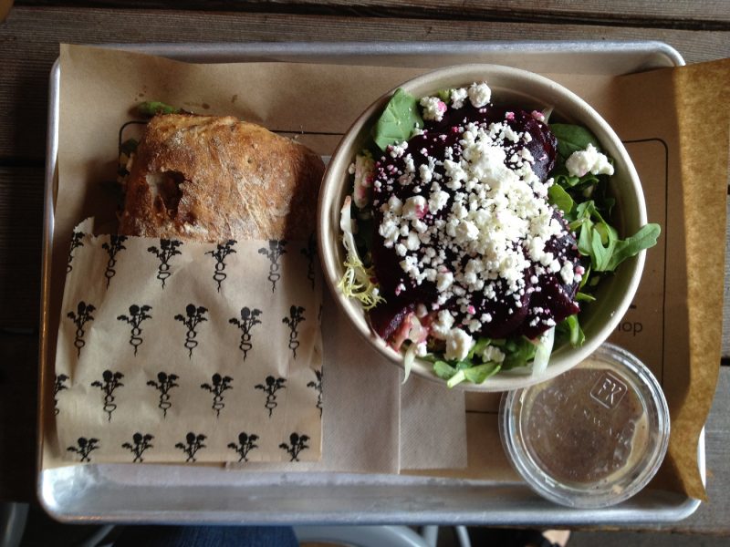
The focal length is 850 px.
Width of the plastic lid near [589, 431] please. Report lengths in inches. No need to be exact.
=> 3 inches
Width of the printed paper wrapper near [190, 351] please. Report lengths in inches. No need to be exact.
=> 5 inches
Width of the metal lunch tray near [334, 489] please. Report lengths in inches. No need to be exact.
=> 12 inches
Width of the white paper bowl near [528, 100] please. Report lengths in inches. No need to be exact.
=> 6 inches
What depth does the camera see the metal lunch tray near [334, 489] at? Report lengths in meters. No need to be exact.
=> 0.43 meters
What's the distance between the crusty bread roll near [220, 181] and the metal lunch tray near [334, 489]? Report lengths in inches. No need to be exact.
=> 7 inches
